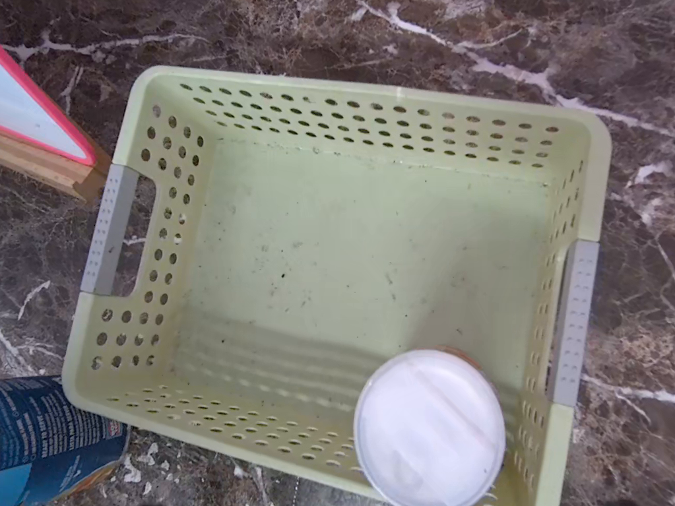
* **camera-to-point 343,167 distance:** 35.0 cm
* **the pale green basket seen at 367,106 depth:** 27.8 cm
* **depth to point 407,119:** 27.9 cm
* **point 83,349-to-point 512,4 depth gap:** 4.9 cm
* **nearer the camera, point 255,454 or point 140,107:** point 255,454
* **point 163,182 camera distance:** 32.5 cm
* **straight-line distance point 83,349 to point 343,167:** 20.9 cm
